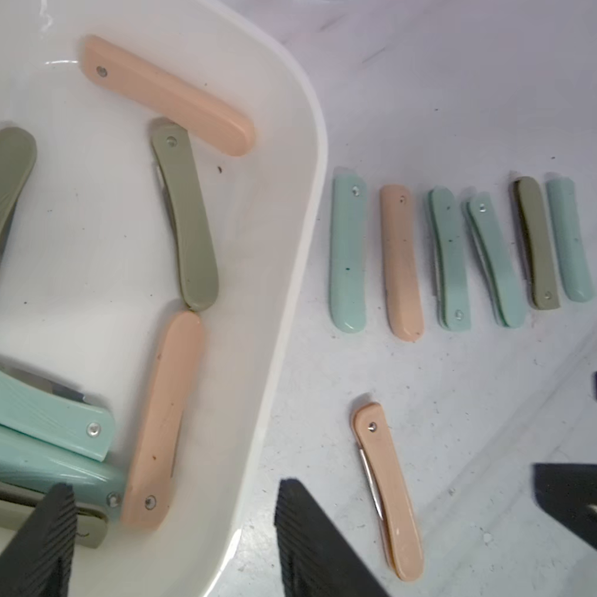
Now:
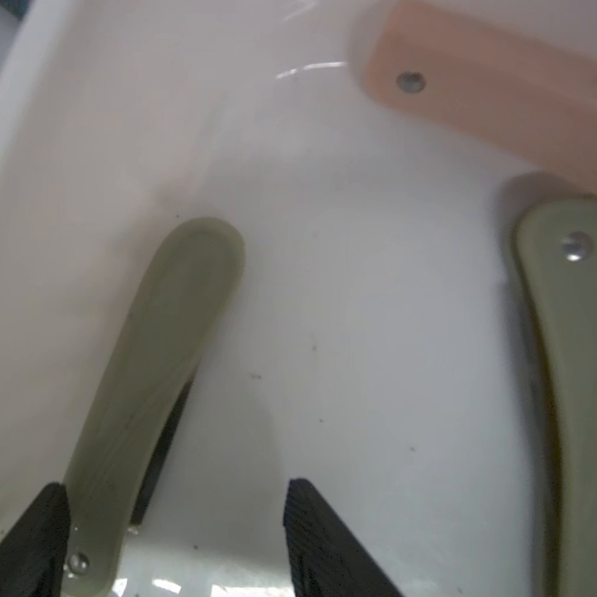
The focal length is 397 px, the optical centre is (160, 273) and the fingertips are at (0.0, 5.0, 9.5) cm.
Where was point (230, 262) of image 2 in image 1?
[30, 148]
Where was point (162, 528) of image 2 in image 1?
[4, 296]
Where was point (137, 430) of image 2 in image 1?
out of view
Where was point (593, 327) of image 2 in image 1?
[179, 172]
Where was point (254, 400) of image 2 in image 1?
[50, 223]
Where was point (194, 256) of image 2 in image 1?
[9, 144]
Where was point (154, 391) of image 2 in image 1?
out of view
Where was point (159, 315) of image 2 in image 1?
out of view
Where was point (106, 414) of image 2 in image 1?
out of view
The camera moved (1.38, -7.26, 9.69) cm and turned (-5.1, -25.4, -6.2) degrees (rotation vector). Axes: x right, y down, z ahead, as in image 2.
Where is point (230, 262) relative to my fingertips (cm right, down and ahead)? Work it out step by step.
In image 1: (30, 148)
Lens distortion: small, but non-square pixels can throw off triangulation
Depth ≈ 9.4 cm
Right of the camera = (x - centre x) * depth / focal length = (230 - 160) * 9.4 / 397 = 1.7 cm
Down from the camera = (y - centre y) * depth / focal length = (262 - 273) * 9.4 / 397 = -0.3 cm
From the fingertips = (right, down, depth) - fingertips = (1.7, -0.3, 9.4) - (0.0, 5.0, 9.5) = (1.7, -5.3, -0.1) cm
Would closing now pinch that exact spot? no
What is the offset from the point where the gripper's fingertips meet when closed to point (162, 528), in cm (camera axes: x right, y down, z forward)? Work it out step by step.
In image 1: (4, 296)
Lens distortion: small
With the camera's turn undone = (4, 296) rotated by (5.1, 25.4, 6.2) degrees = (188, 253)
Shift in y = 253 - 528 = -275 px
Pixels from centre = 253 - 273 = -20 px
Depth = (focal length * move down - pixels from centre * move ahead) / shift = (397 * (-7.26) - (-20) * 9.69) / (-275) = (-2882.22 - (-193.8)) / (-275) = -2688.42 / (-275) = 9.8 cm
Right of the camera ≈ 0.0 cm
Down from the camera ≈ 5.9 cm
From the fingertips = (right, down, depth) - fingertips = (0.0, 5.9, 9.8) - (0.0, 5.0, 9.5) = (0.0, 0.9, 0.3) cm
Would closing now pinch that exact spot? yes
